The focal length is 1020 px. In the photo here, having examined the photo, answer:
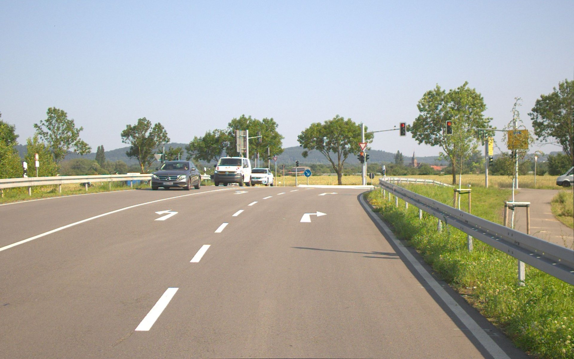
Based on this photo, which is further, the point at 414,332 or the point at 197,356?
the point at 414,332

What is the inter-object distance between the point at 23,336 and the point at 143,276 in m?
4.52

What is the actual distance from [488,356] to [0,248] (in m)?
10.7

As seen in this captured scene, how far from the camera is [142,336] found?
884 cm

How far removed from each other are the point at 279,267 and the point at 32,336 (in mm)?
6137

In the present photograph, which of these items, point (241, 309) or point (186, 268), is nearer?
point (241, 309)

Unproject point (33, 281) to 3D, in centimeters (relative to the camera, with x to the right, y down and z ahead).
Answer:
(-308, 128, 1255)

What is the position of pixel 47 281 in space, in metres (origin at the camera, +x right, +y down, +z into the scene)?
(-2.89, 1.27, 12.48)

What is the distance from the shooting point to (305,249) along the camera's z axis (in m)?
17.4

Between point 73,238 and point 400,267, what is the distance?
706 centimetres

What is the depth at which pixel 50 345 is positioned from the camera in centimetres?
825

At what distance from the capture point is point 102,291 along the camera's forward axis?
38.3ft

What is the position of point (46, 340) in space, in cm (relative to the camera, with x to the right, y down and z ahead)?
(-199, 136, 857)

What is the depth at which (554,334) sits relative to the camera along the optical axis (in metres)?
8.40

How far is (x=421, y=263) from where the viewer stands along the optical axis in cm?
1539

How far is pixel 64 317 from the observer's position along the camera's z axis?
973 centimetres

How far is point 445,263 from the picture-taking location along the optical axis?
46.8 feet

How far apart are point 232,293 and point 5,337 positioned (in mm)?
3460

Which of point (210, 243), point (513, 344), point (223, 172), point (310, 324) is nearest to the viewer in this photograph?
point (513, 344)

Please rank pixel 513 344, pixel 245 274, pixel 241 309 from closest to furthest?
pixel 513 344, pixel 241 309, pixel 245 274

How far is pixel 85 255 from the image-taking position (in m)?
15.8

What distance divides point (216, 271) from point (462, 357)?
6266 millimetres

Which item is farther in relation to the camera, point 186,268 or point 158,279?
point 186,268
